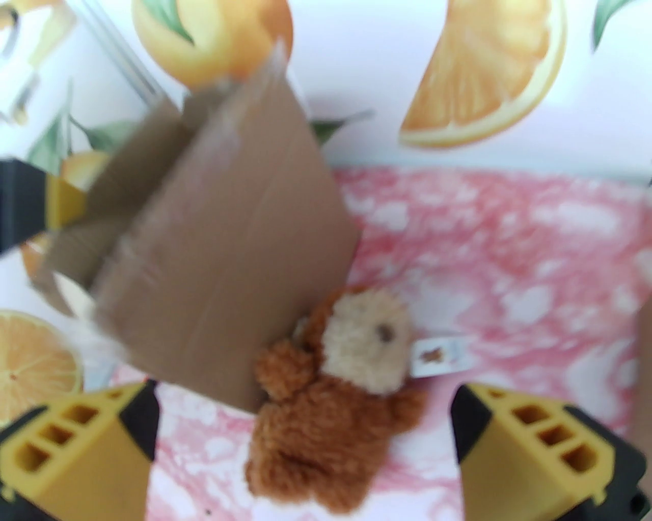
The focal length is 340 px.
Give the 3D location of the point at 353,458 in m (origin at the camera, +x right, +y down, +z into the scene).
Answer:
(0.031, 0.141, 0.188)

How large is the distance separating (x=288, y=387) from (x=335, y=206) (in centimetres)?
17.5

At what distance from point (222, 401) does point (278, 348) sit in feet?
0.180

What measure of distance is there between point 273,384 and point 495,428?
6.99 inches

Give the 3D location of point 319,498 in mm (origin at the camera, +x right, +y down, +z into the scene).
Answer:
(9, 172, 178)

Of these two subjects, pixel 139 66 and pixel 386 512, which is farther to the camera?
pixel 139 66

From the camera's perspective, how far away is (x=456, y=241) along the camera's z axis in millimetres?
330

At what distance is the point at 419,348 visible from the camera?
10.50 inches

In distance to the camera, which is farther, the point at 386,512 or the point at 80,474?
the point at 386,512

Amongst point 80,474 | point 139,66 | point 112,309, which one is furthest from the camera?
point 139,66

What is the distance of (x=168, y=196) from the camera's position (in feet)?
0.522

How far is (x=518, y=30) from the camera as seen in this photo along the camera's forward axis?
22.0 centimetres

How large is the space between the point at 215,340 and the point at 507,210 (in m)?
0.318

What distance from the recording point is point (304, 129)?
10.29 inches

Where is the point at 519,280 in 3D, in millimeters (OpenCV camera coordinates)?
(204, 34, 274)

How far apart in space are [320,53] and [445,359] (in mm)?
355

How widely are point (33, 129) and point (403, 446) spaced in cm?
61.8

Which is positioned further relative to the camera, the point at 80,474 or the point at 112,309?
the point at 112,309

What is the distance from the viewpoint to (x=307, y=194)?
0.277 meters

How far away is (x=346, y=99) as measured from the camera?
404mm

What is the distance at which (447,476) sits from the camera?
0.203 metres

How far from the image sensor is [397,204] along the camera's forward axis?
0.394 m

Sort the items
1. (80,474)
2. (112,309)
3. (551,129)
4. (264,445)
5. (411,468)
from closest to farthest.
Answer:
(80,474), (112,309), (264,445), (411,468), (551,129)
